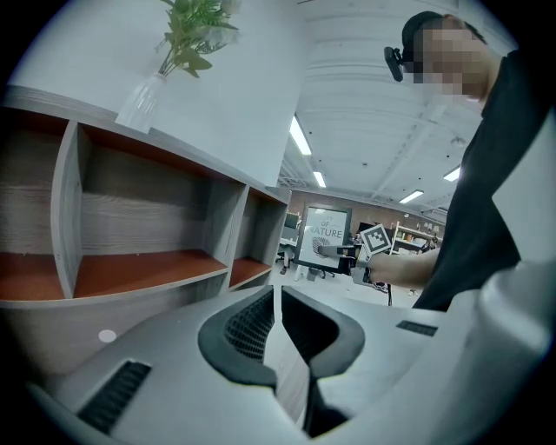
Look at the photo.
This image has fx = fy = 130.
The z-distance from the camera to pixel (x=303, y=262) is 39.4 cm.
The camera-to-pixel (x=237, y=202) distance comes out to 29.8 cm.
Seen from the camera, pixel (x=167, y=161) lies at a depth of 19.1 cm.
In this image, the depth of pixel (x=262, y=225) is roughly 55.7 cm.
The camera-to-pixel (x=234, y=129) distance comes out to 34.8 cm.
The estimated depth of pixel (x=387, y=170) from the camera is 249.5 cm.
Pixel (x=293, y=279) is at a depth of 259.4 cm.
